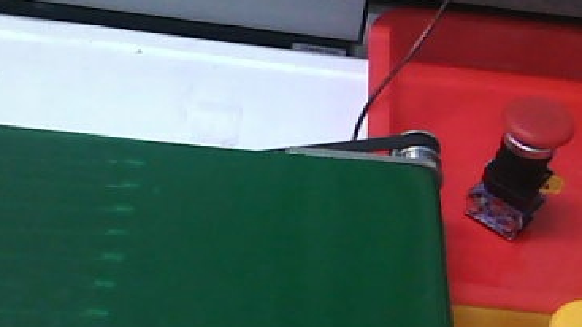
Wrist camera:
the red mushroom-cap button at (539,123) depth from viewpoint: 41 centimetres
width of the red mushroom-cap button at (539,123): 3 centimetres
